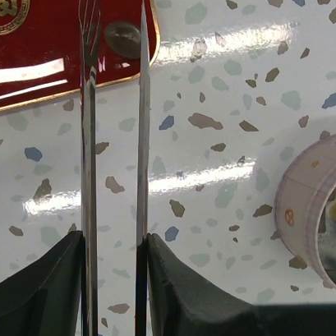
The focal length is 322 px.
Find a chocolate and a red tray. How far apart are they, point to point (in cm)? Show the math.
Chocolate: at (123, 38), depth ~ 25.6 cm
Red tray: at (28, 76), depth ~ 26.4 cm
Offset in the image plane ~ 8.4 cm
Depth offset = 26.4 - 25.6 = 0.8 cm
Distance = sqrt(offset in the image plane**2 + depth offset**2) = sqrt(8.4**2 + 0.8**2) = 8.4 cm
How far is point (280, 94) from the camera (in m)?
0.28
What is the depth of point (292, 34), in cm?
26.6
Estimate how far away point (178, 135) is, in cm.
28.3
